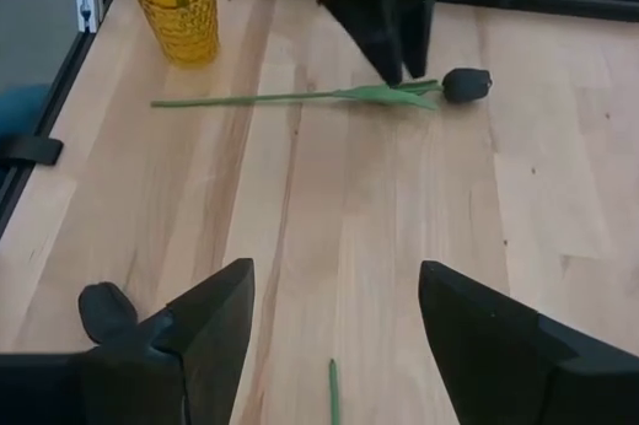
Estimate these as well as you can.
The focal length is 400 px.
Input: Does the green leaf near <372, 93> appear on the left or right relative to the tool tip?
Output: right
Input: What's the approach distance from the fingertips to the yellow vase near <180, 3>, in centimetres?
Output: about 29.7 centimetres
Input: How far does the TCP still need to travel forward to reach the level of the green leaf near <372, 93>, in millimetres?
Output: about 308 millimetres
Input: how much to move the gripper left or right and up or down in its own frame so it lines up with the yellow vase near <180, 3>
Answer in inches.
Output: 4.8 inches left, 4.0 inches up
